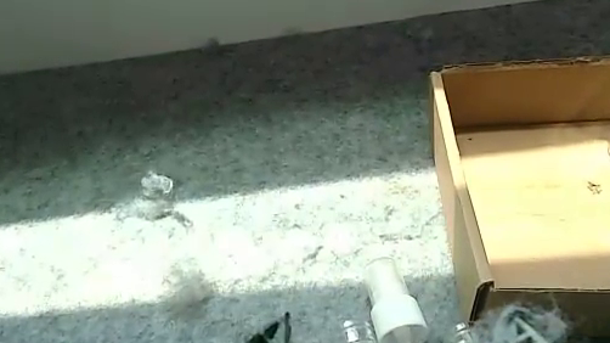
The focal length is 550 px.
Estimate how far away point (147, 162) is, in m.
0.34
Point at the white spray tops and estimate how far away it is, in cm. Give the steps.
Location: (397, 308)
Edges: (372, 321), (418, 305)
Size in pixels = sqrt((418 - 372)^2 + (321 - 305)^2) = 49 px
True size ≈ 2.1 cm
Distance = focal length * true size / size in pixels = 550 * 2.1 / 49 = 23.6 cm
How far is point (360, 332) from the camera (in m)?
0.25
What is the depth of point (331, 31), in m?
0.42
